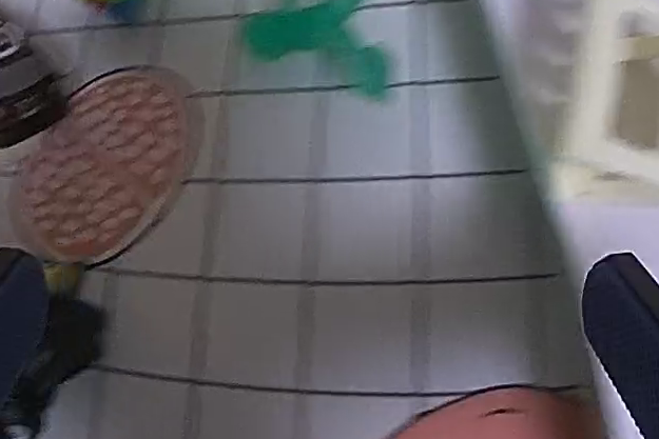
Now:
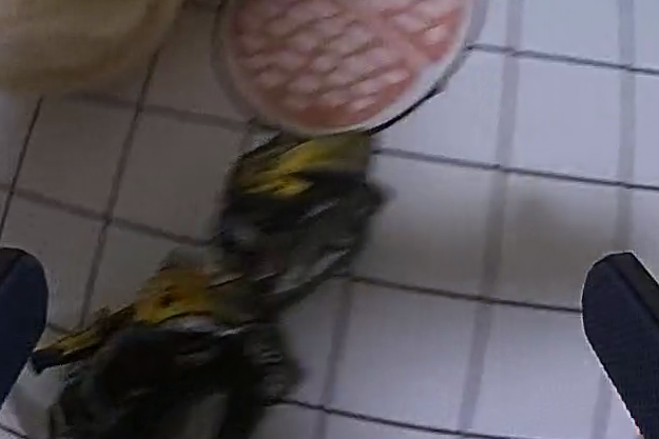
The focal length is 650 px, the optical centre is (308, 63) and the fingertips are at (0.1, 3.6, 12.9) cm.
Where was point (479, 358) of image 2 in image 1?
[194, 429]
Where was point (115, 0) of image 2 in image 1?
out of view
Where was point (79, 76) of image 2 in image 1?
out of view
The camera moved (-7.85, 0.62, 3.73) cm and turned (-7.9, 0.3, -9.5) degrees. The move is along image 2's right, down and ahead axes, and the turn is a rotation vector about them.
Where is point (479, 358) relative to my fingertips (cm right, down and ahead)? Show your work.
Match in image 1: (194, 429)
Lens distortion: too large to triangulate
Depth by eye ~ 12.0 cm
Right of the camera ~ 3.5 cm
Down from the camera ~ 6.0 cm
From the fingertips = (right, down, depth) - fingertips = (3.5, 6.0, 12.0) - (0.1, 3.6, 12.9) = (3.4, 2.4, -0.9) cm
Between the fingers? no
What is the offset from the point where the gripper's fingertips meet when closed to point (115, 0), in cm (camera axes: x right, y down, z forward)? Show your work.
Match in image 1: out of view, so can't triangulate
Depth by eye ~ 13.2 cm
Right of the camera ~ -4.1 cm
Down from the camera ~ -1.3 cm
From the fingertips = (right, down, depth) - fingertips = (-4.1, -1.3, 13.2) - (0.1, 3.6, 12.9) = (-4.2, -4.9, 0.3) cm
Between the fingers? no
